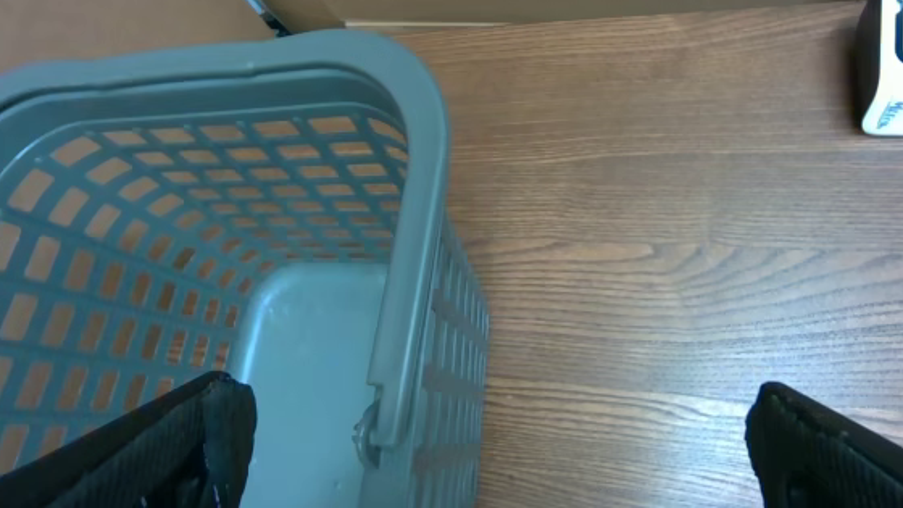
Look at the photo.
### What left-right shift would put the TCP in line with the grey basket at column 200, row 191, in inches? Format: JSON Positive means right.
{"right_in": -8.2}

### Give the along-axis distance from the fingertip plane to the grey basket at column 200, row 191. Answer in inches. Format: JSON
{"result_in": 10.6}

